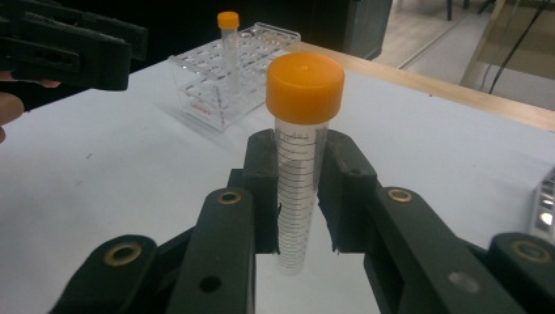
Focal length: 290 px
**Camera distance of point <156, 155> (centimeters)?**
30.9 cm

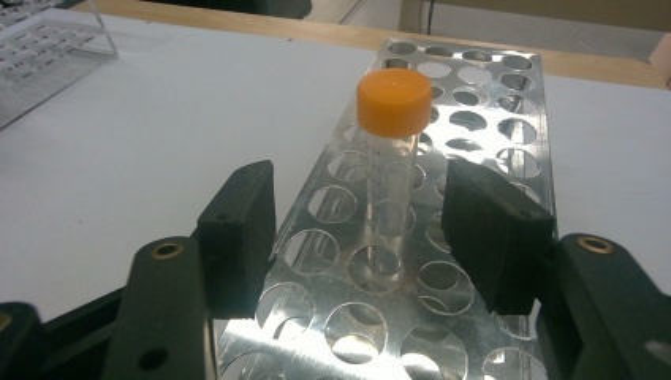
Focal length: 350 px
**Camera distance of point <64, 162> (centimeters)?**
26.6 cm

